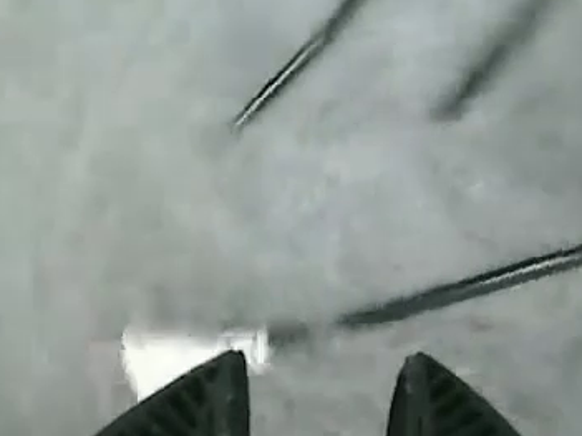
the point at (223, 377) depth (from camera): 0.12m.
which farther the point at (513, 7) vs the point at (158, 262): The point at (158, 262).
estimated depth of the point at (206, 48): 0.18m.
